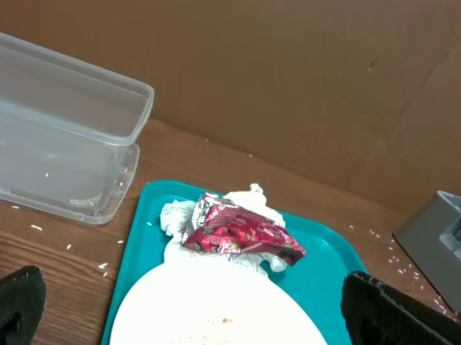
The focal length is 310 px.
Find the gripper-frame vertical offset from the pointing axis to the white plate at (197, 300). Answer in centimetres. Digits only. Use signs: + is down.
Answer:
15.2
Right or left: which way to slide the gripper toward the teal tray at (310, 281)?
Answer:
right
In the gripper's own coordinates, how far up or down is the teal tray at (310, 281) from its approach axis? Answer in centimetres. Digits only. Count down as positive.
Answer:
20.1
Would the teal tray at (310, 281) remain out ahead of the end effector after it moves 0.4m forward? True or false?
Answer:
false
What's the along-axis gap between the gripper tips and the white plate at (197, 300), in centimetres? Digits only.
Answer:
12.9
